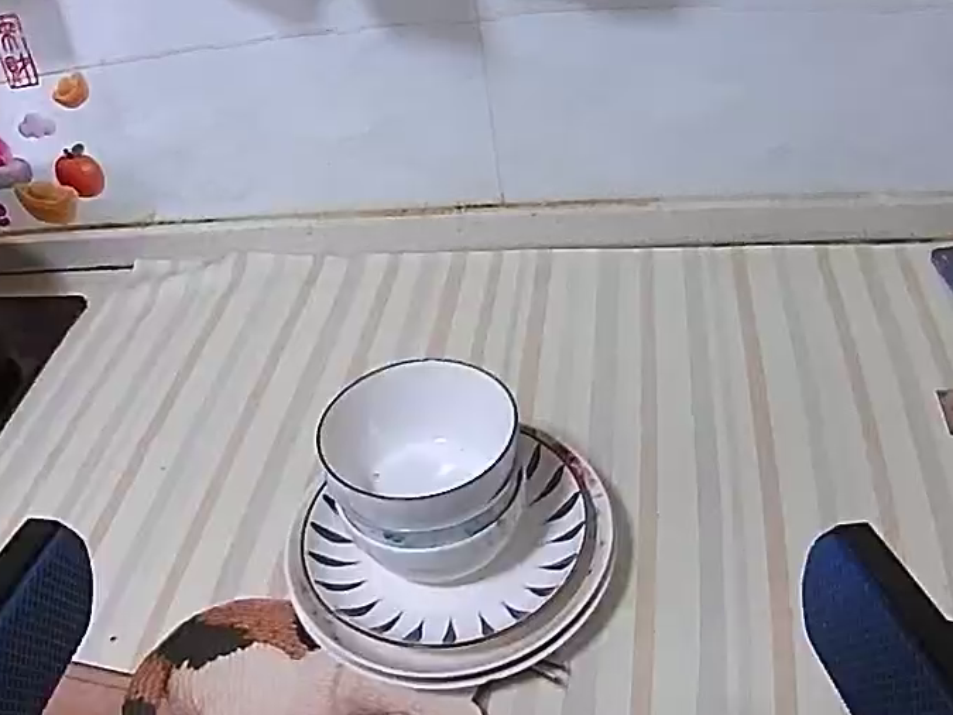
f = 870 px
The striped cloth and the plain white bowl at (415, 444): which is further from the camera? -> The striped cloth sits farther back.
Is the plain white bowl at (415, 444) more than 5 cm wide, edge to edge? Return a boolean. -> True
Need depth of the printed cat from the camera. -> Estimated at 48.6 cm.
